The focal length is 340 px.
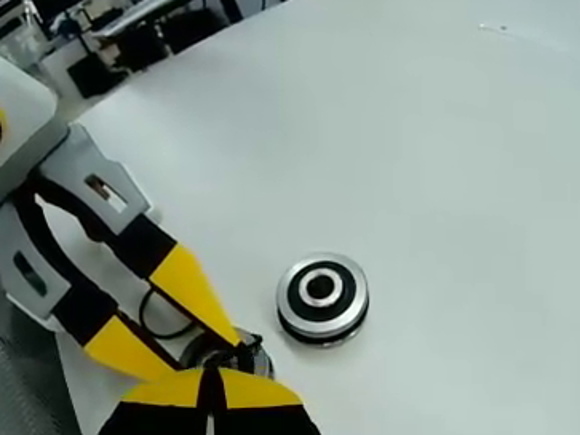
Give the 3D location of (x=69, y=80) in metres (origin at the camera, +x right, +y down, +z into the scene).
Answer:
(-2.324, -1.503, 2.865)

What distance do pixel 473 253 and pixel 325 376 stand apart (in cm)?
9.9

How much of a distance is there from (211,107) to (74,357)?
0.926ft

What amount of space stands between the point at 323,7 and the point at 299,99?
14.40 inches

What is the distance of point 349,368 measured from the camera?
14.1 centimetres

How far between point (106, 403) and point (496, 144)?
0.982ft

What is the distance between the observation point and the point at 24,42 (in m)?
3.443

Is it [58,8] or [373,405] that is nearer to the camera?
[373,405]

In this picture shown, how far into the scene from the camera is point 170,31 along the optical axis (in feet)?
7.617

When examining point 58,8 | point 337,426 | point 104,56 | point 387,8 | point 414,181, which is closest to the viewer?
point 337,426

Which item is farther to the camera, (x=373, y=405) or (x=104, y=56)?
(x=104, y=56)

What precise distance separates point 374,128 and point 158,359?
21.9 centimetres

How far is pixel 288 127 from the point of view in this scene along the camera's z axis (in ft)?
0.929

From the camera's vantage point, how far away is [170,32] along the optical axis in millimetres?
2327

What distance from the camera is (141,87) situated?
18.81 inches

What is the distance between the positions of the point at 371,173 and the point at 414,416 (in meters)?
0.151

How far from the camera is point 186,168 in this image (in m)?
0.276

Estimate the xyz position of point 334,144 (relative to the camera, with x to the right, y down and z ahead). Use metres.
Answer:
(0.035, -0.054, 0.252)

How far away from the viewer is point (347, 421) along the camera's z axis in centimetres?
12.4

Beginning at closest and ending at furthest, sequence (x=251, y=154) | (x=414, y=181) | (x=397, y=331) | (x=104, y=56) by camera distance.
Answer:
(x=397, y=331)
(x=414, y=181)
(x=251, y=154)
(x=104, y=56)

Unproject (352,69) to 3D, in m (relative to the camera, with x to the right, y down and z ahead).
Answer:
(0.073, -0.154, 0.334)

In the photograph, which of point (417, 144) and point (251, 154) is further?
point (251, 154)

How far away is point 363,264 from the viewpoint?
0.581ft
